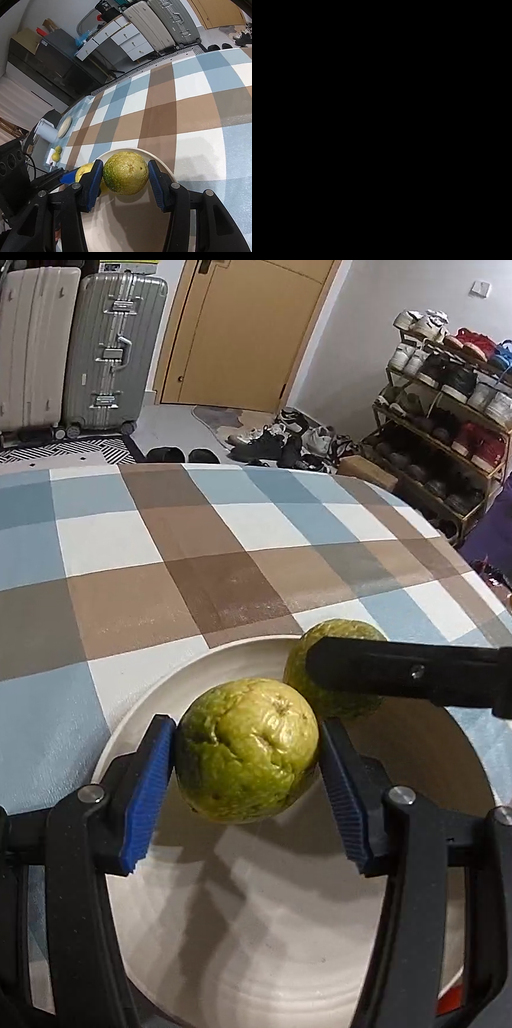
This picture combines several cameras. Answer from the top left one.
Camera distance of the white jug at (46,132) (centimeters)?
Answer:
About 91 centimeters
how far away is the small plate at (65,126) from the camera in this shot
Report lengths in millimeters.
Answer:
About 826 millimeters
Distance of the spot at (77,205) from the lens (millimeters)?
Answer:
About 58 millimeters
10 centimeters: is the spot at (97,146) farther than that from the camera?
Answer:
Yes
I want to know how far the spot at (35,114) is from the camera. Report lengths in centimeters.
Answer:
About 257 centimeters
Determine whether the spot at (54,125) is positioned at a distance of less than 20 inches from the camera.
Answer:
No
